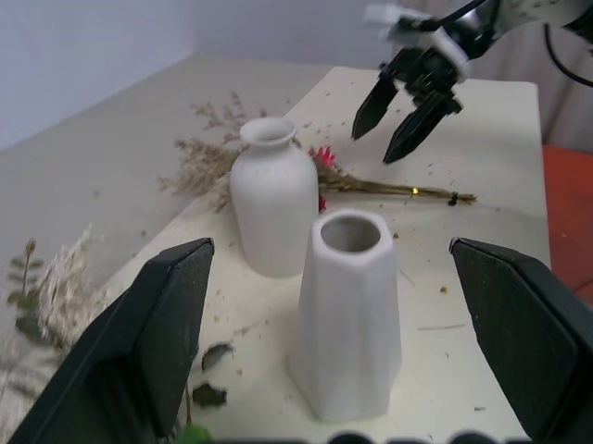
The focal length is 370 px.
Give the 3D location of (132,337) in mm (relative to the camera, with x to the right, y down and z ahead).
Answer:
(-27, 19, 60)

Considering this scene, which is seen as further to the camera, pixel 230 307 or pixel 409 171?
pixel 409 171

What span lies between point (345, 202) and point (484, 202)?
0.157 metres

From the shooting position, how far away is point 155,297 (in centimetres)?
6.8

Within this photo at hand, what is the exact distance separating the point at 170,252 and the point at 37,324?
188 millimetres

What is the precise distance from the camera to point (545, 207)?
1.300 ft

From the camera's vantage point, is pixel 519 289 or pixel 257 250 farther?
pixel 257 250

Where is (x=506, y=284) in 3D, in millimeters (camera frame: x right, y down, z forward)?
(45, 13, 78)

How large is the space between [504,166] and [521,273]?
451 millimetres

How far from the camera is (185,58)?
860 mm

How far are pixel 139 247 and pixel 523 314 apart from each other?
1.295 ft

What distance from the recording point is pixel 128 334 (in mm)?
61

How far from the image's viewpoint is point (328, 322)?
0.647 feet

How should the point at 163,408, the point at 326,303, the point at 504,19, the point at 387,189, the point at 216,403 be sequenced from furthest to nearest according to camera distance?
1. the point at 387,189
2. the point at 504,19
3. the point at 216,403
4. the point at 326,303
5. the point at 163,408

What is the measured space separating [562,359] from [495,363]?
23 millimetres

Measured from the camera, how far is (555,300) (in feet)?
0.217

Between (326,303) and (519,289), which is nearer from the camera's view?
(519,289)

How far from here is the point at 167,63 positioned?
815mm

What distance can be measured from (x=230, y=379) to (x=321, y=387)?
3.29 inches

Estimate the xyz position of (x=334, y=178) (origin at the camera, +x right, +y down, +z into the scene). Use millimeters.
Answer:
(41, -50, 401)

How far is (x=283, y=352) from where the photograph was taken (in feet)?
0.945

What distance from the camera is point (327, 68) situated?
0.781m

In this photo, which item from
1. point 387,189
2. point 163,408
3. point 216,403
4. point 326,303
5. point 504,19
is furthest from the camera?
point 387,189
